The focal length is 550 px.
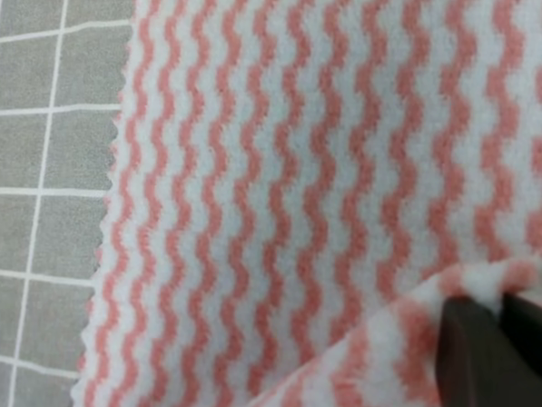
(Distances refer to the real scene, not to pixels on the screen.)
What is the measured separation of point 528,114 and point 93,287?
0.18m

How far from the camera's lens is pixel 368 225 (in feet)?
0.61

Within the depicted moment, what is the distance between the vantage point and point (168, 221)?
0.22m

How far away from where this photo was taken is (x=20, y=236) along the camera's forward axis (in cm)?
25.6

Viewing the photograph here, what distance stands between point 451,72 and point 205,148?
94 mm

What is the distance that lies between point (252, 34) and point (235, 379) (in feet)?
0.43

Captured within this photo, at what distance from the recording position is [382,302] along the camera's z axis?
7.09 inches

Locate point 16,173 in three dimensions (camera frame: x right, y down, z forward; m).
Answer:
(-0.120, -0.014, 0.263)

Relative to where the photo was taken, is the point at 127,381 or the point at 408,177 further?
the point at 127,381

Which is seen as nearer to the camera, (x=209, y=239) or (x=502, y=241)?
(x=502, y=241)

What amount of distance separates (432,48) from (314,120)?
1.78 inches

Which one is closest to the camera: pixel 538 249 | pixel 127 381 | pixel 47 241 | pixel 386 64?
pixel 538 249

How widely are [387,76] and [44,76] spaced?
16.6cm

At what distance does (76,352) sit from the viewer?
0.23m

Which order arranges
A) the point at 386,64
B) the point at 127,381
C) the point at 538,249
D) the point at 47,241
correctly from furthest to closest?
the point at 47,241 → the point at 127,381 → the point at 386,64 → the point at 538,249

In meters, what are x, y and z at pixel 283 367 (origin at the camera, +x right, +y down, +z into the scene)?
(0.004, 0.057, 0.191)

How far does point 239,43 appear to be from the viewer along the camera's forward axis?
0.22 meters

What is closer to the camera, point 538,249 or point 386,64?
point 538,249

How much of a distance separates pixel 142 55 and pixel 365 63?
0.10m

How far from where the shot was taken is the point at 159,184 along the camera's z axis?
0.740 feet

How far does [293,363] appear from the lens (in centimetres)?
18.9

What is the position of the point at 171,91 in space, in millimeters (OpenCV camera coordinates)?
(-41, -46, 230)

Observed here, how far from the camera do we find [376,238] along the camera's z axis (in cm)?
18.4
